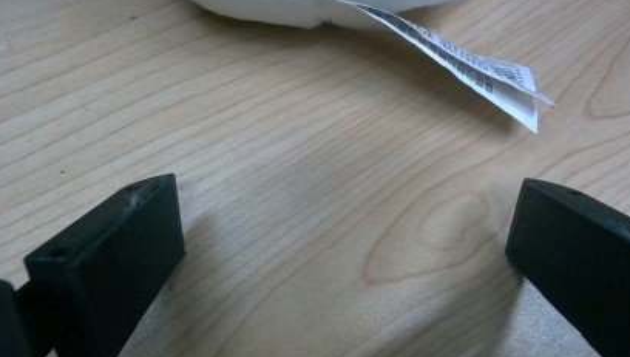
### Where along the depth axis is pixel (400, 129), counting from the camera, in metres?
Roughly 0.113m.

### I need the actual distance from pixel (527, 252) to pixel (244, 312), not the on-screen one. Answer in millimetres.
72mm

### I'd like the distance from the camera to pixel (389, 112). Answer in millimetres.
About 116mm from the camera.

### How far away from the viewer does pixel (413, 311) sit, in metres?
About 0.089m.

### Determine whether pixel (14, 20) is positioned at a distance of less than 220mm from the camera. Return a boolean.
true

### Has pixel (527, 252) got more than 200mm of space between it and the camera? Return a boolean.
false

